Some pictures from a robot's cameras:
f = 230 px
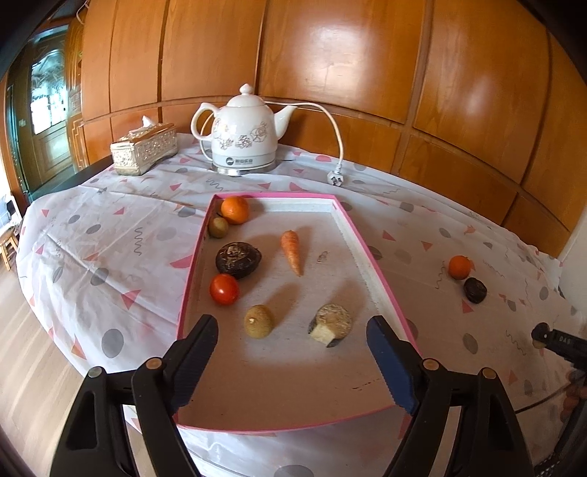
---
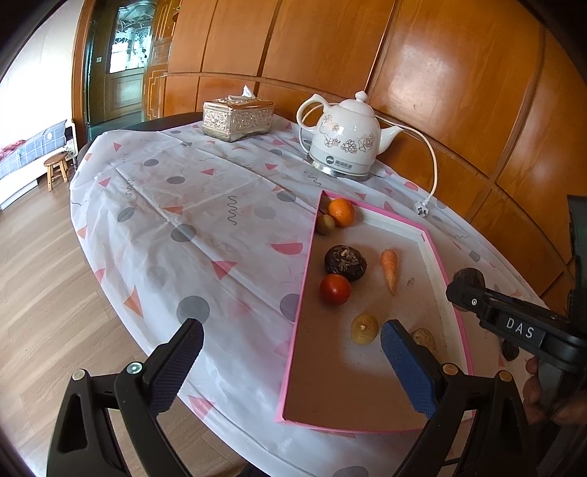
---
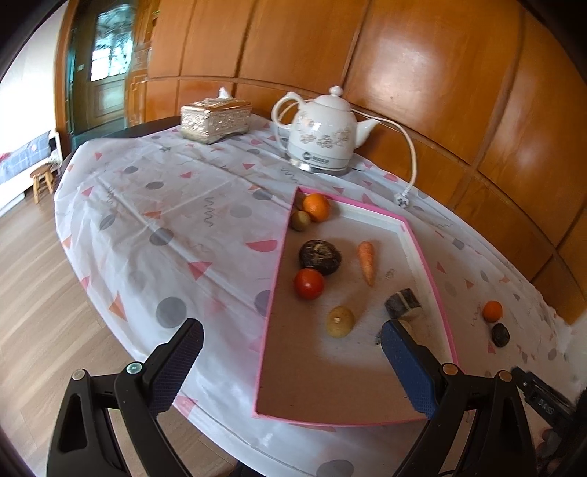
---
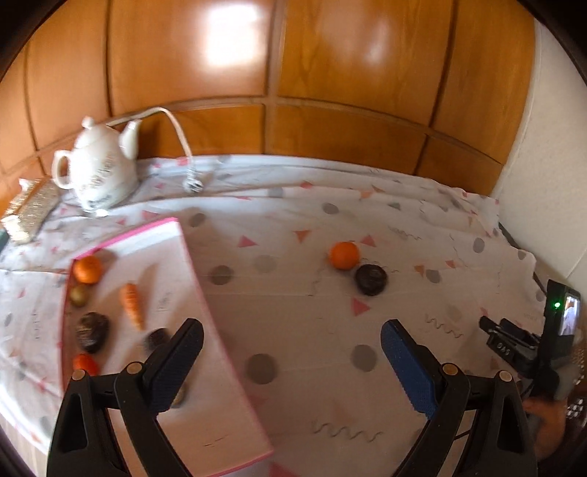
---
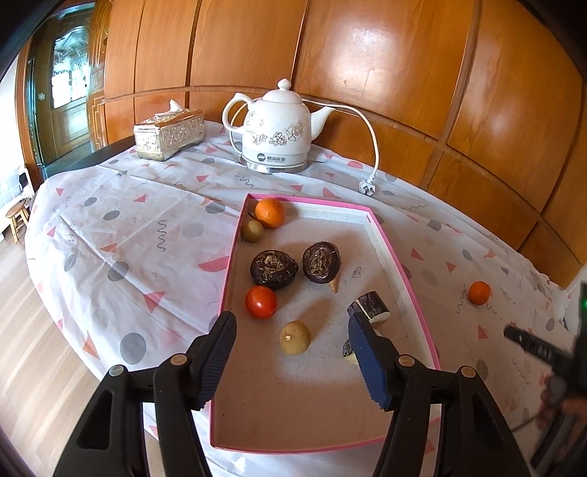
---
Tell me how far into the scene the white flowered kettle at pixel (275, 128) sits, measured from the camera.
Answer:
Approx. 37.4 centimetres
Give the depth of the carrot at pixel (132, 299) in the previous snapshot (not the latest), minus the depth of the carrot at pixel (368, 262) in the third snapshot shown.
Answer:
-5.8 centimetres
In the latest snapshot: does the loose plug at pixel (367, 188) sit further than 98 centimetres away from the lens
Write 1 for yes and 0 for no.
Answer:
0
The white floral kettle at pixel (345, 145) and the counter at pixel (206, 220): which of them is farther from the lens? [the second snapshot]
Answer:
The white floral kettle
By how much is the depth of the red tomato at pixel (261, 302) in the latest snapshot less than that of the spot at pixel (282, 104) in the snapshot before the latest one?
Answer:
19.5 centimetres
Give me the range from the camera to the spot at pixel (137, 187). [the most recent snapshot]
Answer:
Approx. 34.2 centimetres
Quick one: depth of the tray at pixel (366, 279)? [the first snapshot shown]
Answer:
Approx. 24.5 centimetres
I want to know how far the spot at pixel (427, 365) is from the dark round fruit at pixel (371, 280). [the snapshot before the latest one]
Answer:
Approx. 19.3 centimetres
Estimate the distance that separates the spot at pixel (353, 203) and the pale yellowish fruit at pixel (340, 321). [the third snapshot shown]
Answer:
Approx. 21.1 centimetres
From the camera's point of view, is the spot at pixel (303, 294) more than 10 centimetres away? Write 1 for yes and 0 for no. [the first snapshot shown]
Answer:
1
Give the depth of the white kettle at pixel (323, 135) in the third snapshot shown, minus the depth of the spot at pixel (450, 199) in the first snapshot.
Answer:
-7.0 centimetres
